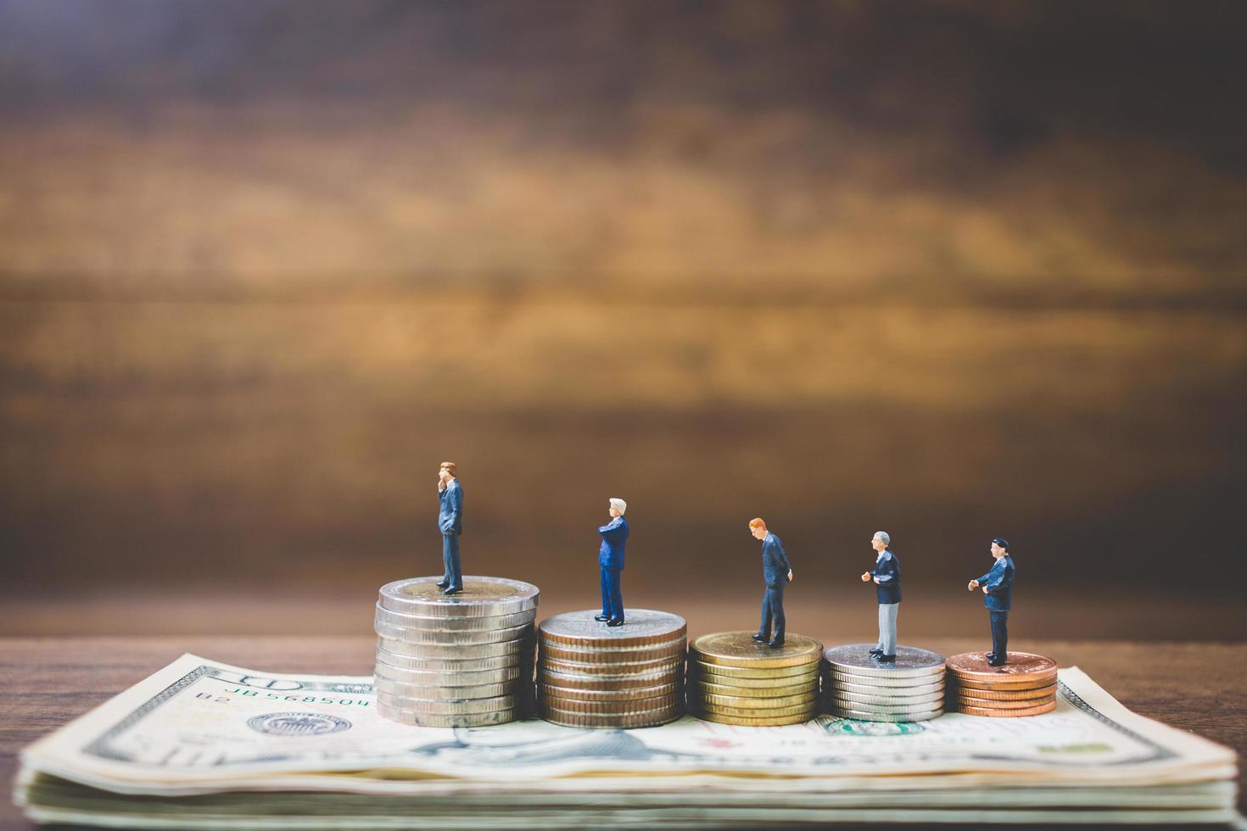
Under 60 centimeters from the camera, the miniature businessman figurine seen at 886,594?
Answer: Yes
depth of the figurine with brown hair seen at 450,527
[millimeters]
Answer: 269 millimeters
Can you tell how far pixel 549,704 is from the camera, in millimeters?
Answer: 257 millimeters
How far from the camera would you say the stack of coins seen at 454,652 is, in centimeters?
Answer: 25.5 centimeters
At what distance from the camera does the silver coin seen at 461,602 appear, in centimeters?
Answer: 25.5 centimeters
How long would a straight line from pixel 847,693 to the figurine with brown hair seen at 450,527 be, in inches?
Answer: 2.7 inches
